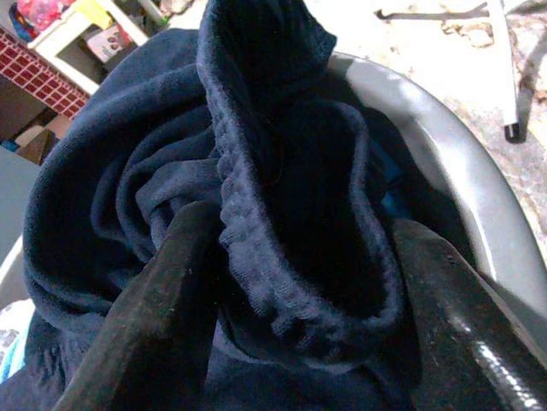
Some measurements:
viewer distance to the surface at column 460, row 175 - 11.9 centimeters
farther from viewpoint the surface at column 45, row 341 vs the surface at column 193, row 177 - the surface at column 45, row 341
the surface at column 224, row 381 depth from viewpoint - 9.9 centimeters
depth to the surface at column 397, row 23 - 98.1 centimeters
the surface at column 121, row 185 distance from lens - 12.1 centimeters
the surface at column 201, row 193 depth - 10.8 centimeters
